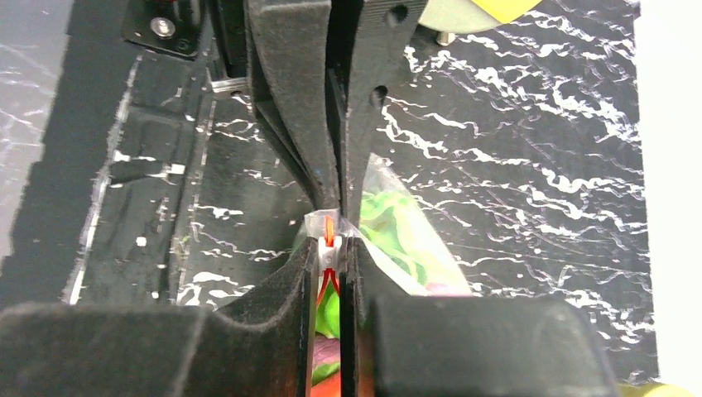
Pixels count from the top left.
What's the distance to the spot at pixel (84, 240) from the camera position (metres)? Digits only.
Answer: 0.311
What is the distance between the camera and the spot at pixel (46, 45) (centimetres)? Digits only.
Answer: 32.4
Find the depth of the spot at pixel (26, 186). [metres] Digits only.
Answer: 0.302
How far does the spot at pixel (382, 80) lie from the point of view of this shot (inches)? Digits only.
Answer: 5.2
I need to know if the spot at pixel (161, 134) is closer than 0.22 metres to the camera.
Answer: No.
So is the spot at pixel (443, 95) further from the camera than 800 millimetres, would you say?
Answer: No.
